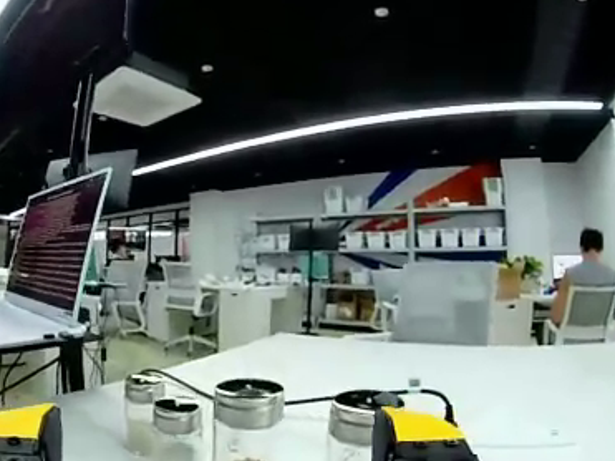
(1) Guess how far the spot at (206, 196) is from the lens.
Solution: Approximately 5.64 m.
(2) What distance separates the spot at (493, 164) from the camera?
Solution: Approximately 4.72 m.
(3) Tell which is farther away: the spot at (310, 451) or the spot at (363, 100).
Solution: The spot at (363, 100).
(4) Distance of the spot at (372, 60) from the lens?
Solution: Approximately 3.00 m.
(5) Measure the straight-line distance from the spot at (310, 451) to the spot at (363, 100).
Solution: Approximately 3.90 m.
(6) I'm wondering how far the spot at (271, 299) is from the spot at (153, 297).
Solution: Approximately 1.36 m.
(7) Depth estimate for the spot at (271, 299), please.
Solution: Approximately 3.64 m.
